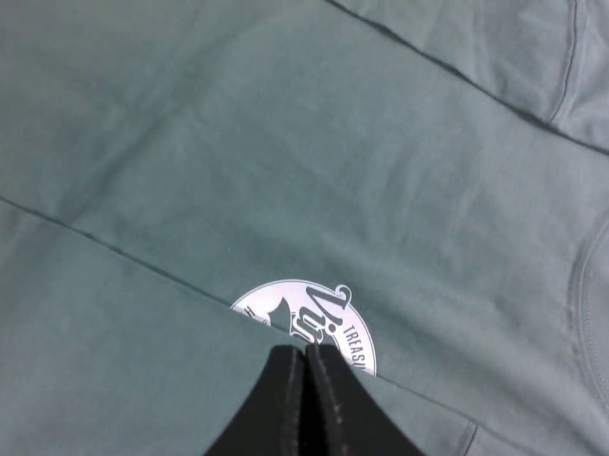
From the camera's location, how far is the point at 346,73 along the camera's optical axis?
0.344m

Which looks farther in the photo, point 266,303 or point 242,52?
point 242,52

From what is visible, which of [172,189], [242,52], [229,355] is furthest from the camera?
[242,52]

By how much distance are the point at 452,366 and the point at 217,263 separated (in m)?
0.128

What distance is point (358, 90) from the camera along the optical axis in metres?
0.340

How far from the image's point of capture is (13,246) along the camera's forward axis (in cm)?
29.0

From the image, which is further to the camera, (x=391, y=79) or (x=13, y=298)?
(x=391, y=79)

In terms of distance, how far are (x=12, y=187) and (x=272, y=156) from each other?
5.48 inches

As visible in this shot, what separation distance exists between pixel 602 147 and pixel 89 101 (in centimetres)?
29.4

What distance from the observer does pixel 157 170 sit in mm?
311

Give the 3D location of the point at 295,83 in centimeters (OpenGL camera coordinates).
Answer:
(-0.5, 8.5, -33.9)

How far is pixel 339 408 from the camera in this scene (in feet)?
0.288

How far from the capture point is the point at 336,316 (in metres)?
0.289

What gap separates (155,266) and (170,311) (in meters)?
0.025

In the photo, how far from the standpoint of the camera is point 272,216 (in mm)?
306

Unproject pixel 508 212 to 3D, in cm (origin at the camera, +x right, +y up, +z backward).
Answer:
(11.1, 0.8, -31.8)

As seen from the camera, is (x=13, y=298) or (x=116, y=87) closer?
(x=13, y=298)

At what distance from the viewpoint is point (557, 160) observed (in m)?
0.333

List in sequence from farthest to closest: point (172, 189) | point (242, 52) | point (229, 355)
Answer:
point (242, 52), point (172, 189), point (229, 355)

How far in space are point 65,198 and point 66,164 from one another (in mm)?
20

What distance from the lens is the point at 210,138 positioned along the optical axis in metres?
0.321

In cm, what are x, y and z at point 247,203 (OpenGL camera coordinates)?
(-3.0, 1.3, -30.8)

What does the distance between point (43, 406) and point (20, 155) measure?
13.4 cm
